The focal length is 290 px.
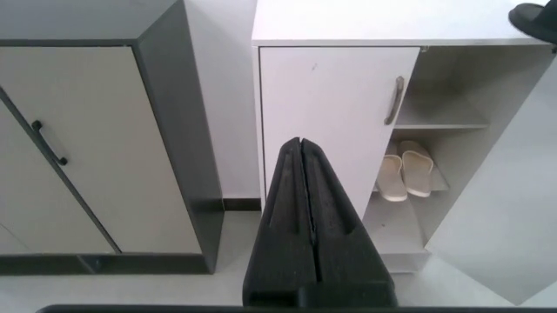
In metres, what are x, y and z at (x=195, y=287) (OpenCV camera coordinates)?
(-0.276, 0.437, 0.995)

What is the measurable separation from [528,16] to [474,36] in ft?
0.40

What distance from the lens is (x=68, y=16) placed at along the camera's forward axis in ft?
1.81

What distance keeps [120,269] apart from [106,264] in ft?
0.19

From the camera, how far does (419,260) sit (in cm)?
98.1

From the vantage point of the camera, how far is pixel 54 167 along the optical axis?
64.8 centimetres

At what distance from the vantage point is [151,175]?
2.147 ft

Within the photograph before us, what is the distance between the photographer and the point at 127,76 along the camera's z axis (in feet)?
1.60

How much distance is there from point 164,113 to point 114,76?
10.7 cm

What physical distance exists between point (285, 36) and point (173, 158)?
34.6 cm

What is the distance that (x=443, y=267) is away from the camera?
1.03 m

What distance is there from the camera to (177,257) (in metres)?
0.96

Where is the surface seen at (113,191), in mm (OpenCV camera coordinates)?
(-391, 76, 699)

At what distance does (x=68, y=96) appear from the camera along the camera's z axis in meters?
0.52

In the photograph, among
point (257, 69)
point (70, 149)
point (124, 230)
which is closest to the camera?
point (257, 69)

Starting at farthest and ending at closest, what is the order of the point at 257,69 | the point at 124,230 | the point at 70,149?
1. the point at 124,230
2. the point at 70,149
3. the point at 257,69

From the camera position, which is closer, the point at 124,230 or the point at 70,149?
the point at 70,149

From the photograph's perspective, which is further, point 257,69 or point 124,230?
point 124,230

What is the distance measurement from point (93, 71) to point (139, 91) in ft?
0.25

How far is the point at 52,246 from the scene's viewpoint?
2.932 feet

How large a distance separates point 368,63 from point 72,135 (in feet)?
1.90

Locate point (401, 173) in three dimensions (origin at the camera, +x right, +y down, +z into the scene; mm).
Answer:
(362, 38, 833)
